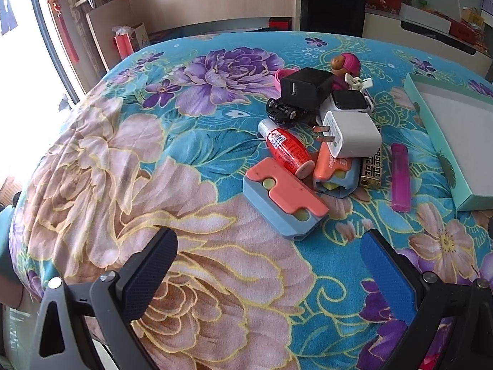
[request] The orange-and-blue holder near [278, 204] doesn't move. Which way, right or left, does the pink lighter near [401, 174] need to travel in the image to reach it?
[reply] left
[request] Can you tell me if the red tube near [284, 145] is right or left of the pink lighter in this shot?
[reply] left
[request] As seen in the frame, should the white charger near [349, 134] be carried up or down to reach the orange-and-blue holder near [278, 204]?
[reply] down
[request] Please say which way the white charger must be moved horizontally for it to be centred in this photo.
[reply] left
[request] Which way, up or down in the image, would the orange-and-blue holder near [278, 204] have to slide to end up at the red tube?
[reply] up
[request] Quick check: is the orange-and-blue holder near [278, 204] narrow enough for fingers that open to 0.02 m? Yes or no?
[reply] No.
